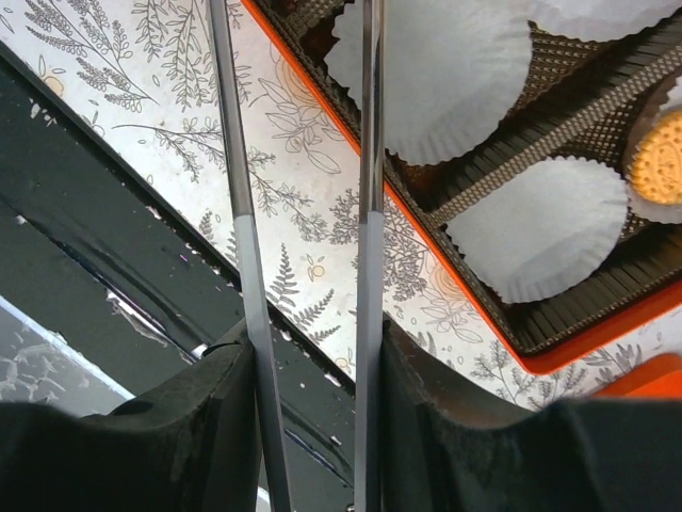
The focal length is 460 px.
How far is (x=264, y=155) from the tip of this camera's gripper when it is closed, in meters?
0.131

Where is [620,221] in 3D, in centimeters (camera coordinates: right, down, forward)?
(15.0, -1.9, 25.3)

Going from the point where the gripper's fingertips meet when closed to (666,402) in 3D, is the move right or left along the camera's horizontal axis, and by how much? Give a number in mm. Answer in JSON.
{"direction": "right", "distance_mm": 31}

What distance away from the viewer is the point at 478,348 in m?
0.313

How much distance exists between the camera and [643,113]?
232 millimetres

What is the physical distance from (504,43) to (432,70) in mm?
34

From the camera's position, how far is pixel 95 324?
29.4 centimetres

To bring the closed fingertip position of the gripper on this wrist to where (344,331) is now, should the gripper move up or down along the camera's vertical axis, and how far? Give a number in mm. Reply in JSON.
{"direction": "down", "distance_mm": 30}

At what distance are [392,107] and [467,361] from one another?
0.181m

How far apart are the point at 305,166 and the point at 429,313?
12.4cm

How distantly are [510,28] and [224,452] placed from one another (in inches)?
8.53

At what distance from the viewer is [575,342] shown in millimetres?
247

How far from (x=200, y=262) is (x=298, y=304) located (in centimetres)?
6.6

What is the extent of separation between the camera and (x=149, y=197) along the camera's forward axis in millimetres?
263

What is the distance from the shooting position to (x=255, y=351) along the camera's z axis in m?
0.109

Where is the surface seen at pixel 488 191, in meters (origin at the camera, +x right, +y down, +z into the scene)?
(0.067, -0.030, 0.215)

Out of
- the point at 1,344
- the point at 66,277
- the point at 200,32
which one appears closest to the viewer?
the point at 200,32

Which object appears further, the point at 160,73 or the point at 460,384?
the point at 160,73

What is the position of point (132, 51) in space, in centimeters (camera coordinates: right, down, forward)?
(-10.4, -10.2, 22.5)

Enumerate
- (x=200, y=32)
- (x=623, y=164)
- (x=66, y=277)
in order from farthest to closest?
(x=66, y=277) → (x=623, y=164) → (x=200, y=32)

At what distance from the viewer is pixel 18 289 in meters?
0.281

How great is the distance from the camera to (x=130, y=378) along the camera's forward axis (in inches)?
12.39

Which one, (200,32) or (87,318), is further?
(87,318)

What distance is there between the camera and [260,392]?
114 mm

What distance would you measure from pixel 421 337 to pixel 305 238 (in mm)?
104

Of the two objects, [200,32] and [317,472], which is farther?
[317,472]

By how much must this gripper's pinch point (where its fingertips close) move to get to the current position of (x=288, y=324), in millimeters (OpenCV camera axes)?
(-29, 26, 156)
